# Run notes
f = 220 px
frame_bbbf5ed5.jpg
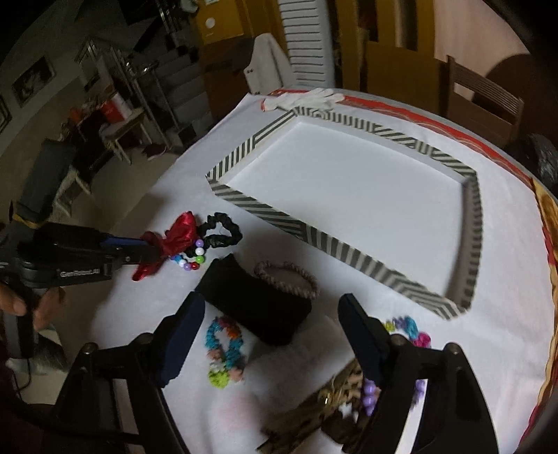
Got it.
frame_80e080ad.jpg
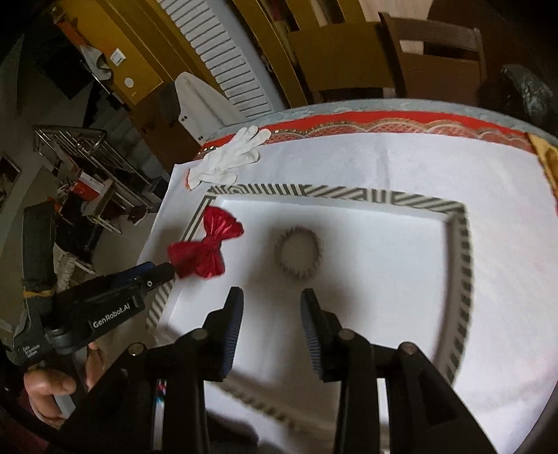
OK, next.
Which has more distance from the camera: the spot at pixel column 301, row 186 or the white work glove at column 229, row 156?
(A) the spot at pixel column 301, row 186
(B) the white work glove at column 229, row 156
B
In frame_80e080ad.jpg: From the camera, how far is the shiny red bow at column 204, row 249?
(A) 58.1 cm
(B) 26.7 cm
B
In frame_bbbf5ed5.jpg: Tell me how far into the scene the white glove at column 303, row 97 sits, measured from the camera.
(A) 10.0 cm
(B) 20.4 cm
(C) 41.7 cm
C
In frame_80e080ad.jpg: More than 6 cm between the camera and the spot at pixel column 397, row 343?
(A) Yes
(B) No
A
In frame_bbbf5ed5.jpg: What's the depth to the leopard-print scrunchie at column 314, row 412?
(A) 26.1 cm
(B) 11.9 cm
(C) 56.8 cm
B
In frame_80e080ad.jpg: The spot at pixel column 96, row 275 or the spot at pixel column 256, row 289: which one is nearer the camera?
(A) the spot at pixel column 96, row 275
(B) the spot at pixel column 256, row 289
B
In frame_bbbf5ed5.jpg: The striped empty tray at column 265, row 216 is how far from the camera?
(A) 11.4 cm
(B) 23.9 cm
B
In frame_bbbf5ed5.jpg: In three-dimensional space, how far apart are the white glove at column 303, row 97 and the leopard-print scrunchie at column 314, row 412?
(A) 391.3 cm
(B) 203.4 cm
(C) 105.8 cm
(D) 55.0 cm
D
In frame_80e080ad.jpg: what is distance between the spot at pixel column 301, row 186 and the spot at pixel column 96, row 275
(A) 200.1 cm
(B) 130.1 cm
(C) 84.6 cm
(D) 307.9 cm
D
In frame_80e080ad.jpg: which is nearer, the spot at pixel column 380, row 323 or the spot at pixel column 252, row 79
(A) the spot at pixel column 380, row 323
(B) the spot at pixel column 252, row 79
A
